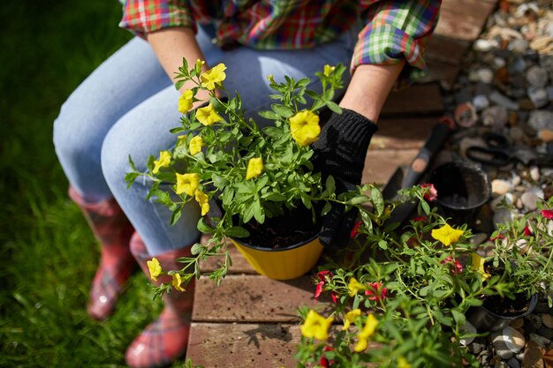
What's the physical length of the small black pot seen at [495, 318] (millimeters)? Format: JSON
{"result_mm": 93}
